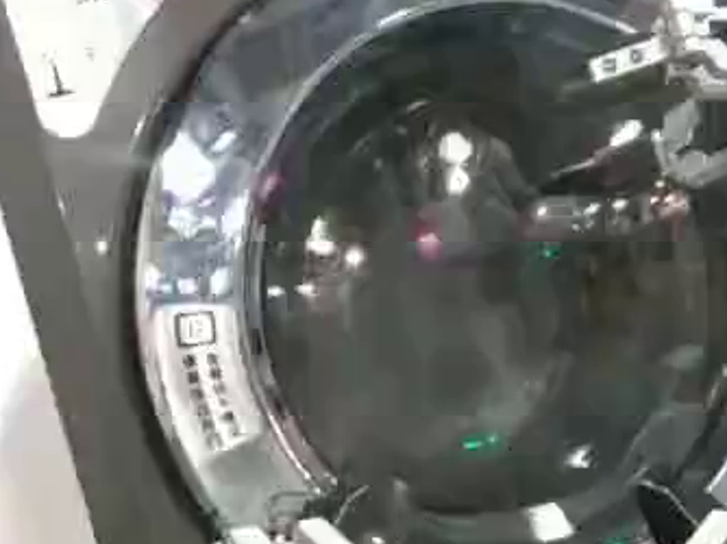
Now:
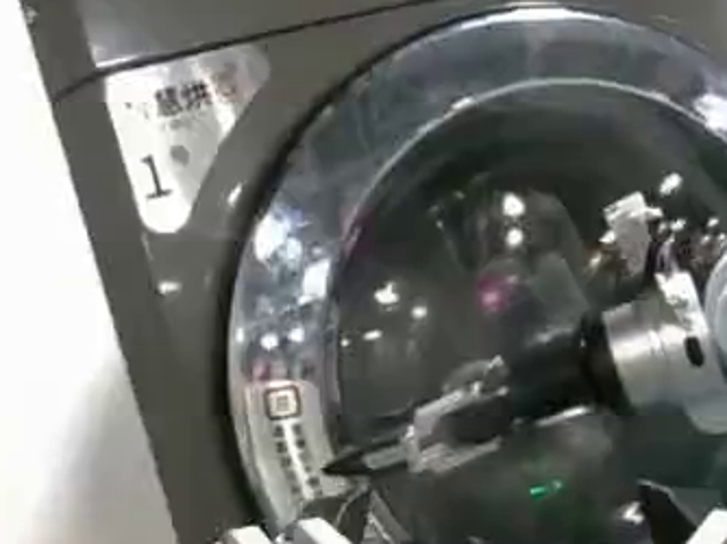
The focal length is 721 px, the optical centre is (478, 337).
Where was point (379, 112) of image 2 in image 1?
[312, 18]
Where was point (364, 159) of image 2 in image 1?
[293, 69]
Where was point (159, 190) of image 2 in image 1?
[61, 89]
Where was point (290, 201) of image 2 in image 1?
[208, 109]
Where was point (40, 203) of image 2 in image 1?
out of view
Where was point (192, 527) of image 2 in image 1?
[91, 464]
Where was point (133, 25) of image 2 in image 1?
out of view
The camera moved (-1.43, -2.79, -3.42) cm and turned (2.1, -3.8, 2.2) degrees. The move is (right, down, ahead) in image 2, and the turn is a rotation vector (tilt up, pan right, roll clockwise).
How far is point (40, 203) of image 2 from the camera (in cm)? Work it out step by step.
Match in image 1: out of view, so can't triangulate
Estimated depth: about 58.4 cm
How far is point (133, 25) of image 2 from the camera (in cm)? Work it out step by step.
Match in image 1: out of view, so can't triangulate
Estimated depth: about 52.8 cm
